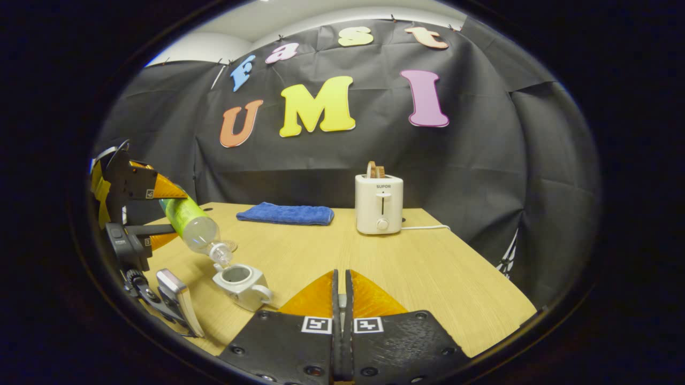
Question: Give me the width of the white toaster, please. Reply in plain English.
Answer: Close to 12.7 centimeters.

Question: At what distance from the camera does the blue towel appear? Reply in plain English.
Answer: About 58.9 centimeters.

